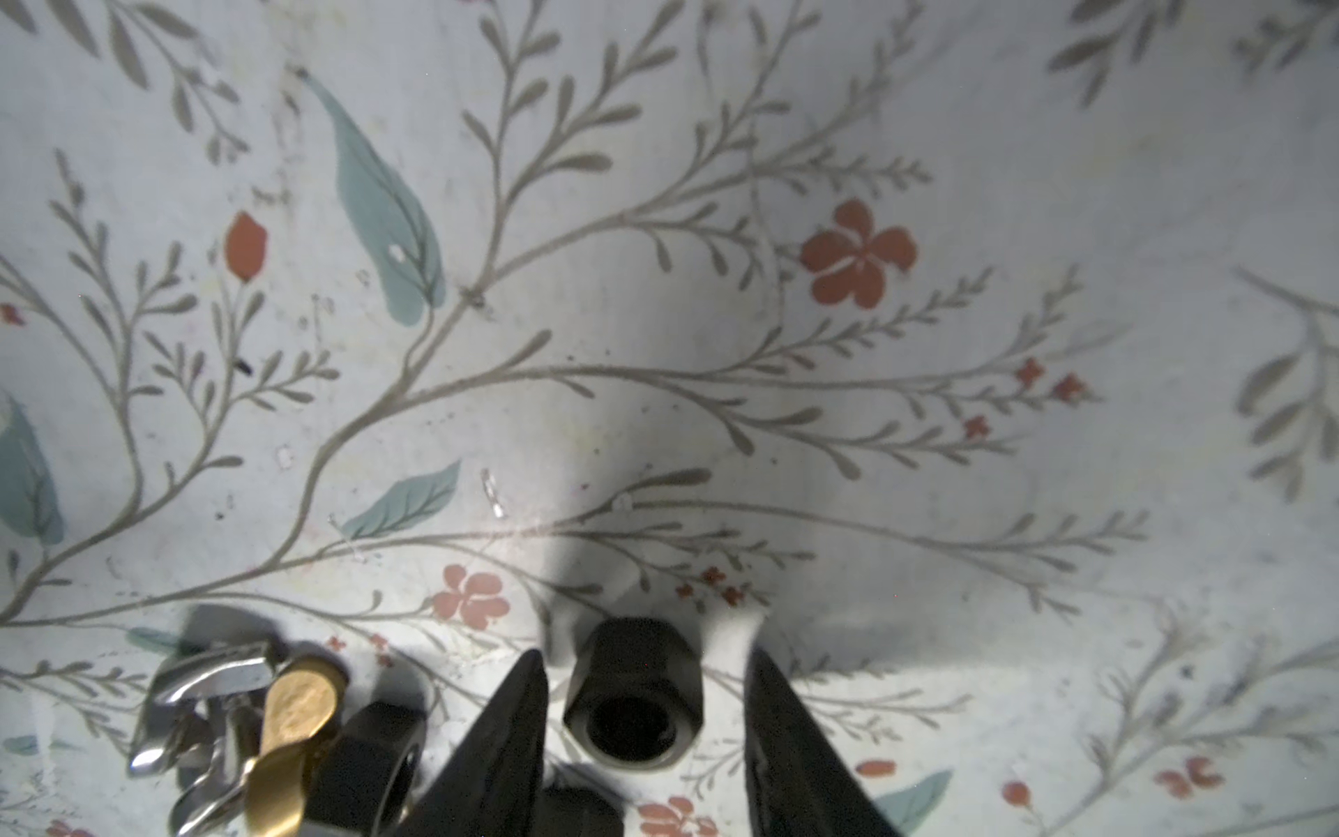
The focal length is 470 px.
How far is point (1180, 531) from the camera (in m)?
0.078
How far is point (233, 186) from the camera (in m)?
0.070
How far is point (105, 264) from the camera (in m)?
0.076
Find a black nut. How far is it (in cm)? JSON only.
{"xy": [634, 695], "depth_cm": 8.2}
